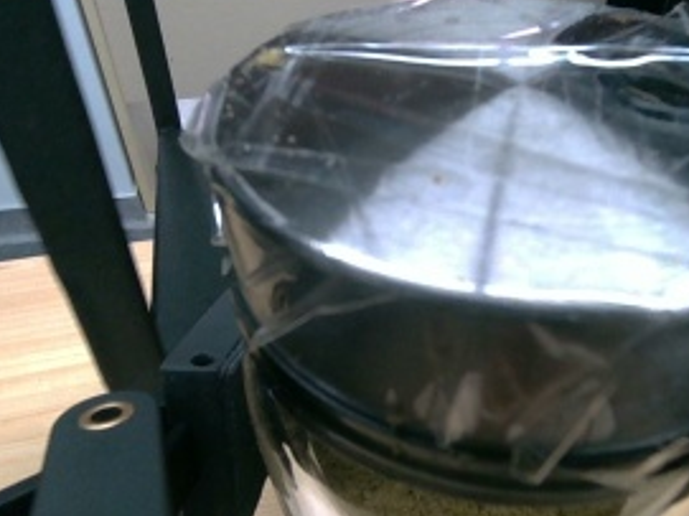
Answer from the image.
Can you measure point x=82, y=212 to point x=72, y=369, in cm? ~29.2 centimetres
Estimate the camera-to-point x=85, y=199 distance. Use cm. Its depth is about 10.4 centimetres.
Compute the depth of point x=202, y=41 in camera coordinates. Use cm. It's about 123.4 centimetres away.
